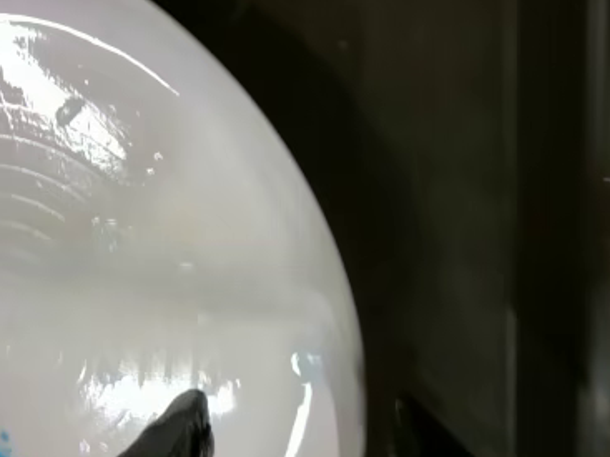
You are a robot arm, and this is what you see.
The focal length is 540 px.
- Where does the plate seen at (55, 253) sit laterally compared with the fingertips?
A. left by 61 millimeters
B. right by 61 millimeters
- A. left by 61 millimeters
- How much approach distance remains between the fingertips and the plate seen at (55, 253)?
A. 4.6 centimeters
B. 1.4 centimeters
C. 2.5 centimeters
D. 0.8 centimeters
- A. 4.6 centimeters
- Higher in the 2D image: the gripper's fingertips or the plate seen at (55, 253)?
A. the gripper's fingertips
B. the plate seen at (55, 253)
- B. the plate seen at (55, 253)
